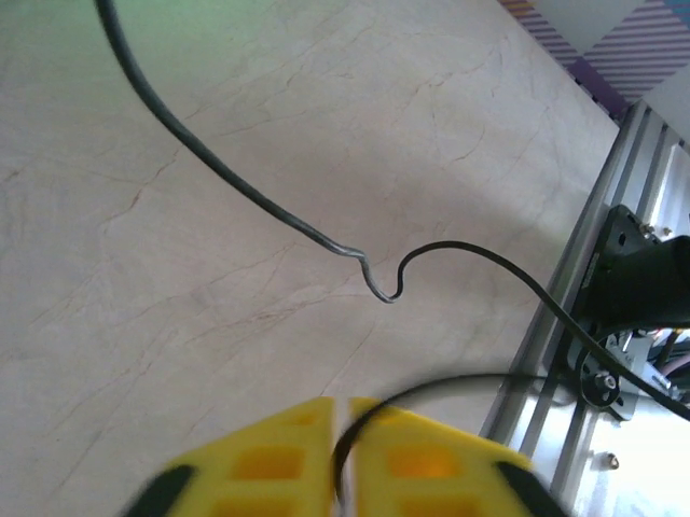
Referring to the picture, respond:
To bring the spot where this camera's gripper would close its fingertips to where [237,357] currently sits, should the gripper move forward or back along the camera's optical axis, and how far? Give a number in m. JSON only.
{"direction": "forward", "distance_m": 0.122}

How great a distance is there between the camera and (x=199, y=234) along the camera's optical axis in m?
0.23

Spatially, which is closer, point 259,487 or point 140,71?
point 259,487

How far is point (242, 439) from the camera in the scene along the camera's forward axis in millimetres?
72

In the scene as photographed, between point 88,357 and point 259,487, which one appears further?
point 88,357

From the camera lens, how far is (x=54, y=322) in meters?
0.19

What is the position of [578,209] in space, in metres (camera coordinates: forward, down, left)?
(0.379, -0.046, -0.216)

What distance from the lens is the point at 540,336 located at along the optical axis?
0.30m

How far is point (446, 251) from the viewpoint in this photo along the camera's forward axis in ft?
0.97

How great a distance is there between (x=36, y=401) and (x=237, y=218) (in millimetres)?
127

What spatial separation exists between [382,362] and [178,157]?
0.17 metres

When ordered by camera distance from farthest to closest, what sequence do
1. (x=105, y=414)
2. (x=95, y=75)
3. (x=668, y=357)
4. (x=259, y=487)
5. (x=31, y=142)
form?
(x=668, y=357)
(x=95, y=75)
(x=31, y=142)
(x=105, y=414)
(x=259, y=487)

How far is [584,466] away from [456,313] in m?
0.13

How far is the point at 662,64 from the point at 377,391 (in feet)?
1.72

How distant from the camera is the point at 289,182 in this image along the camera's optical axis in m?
0.27

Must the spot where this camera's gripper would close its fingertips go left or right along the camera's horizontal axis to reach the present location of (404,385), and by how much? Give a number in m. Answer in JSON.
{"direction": "right", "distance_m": 0.038}

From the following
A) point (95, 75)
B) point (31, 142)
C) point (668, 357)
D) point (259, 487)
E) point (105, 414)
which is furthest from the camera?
point (668, 357)

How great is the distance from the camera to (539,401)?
282 mm

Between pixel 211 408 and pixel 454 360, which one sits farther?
pixel 454 360

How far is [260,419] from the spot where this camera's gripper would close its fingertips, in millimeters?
129

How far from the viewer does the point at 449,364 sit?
264mm

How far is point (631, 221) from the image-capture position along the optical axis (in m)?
0.39

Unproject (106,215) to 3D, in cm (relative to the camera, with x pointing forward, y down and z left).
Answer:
(21.3, -2.2, 11.8)

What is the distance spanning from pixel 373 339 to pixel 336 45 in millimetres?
229

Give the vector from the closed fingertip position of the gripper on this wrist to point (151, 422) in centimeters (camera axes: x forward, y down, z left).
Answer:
(9.6, 3.8, 8.5)

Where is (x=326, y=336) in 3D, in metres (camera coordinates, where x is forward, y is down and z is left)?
(0.237, 0.043, 0.007)

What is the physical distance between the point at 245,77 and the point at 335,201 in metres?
0.10
